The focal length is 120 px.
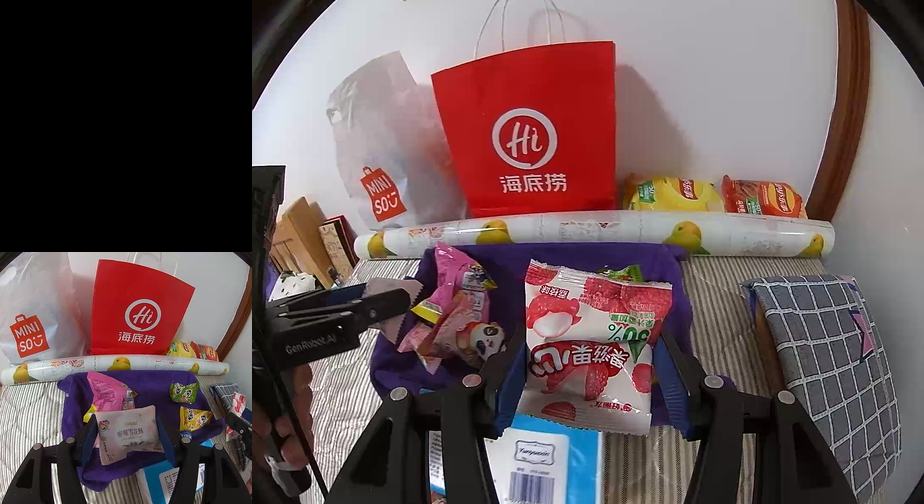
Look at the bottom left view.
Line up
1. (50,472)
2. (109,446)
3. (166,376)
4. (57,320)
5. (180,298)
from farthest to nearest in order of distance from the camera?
(166,376) → (180,298) → (57,320) → (109,446) → (50,472)

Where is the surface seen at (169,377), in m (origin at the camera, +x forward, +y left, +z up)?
(0.317, -0.123, 0.002)

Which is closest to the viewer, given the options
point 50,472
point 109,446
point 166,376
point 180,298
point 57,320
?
point 50,472

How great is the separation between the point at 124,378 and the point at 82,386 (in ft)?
0.324

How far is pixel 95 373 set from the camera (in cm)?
22.0

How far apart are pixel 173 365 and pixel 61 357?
0.292 meters

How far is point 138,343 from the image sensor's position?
0.999 ft

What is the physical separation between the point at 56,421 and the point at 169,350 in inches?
15.21

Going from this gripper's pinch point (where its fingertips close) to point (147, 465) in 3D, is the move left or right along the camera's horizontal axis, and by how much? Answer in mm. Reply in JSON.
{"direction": "right", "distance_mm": 29}

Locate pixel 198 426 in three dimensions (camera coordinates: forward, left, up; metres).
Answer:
(0.215, -0.165, -0.107)

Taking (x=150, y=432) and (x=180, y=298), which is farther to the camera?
(x=180, y=298)

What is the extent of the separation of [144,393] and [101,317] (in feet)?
0.662

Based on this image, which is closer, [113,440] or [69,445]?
[69,445]

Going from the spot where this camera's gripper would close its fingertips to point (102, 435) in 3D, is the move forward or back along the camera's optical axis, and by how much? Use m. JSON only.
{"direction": "back", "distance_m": 0.033}

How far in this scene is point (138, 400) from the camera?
10.68 inches

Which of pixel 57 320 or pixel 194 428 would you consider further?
pixel 194 428

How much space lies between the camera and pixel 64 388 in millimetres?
242

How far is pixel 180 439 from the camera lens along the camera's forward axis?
2.64 inches

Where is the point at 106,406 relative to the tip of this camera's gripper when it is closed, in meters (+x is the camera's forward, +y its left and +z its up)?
(0.069, 0.035, -0.004)

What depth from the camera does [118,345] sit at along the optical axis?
300mm

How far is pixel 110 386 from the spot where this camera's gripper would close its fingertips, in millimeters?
90

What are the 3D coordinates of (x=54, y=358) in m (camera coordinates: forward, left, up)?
(0.239, 0.165, 0.047)

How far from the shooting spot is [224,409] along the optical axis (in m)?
0.292

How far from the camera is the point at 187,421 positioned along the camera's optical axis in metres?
0.237

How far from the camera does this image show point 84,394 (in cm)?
24.1

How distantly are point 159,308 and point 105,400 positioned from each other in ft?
0.749

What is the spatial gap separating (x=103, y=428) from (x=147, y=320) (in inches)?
9.73
